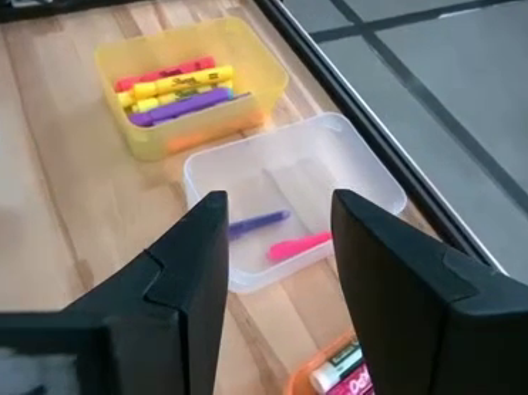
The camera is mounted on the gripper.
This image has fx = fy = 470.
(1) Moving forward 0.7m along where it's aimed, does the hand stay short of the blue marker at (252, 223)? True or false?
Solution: false
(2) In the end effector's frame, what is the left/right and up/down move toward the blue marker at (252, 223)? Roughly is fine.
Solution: Approximately 0.00m to the left and 0.19m down.
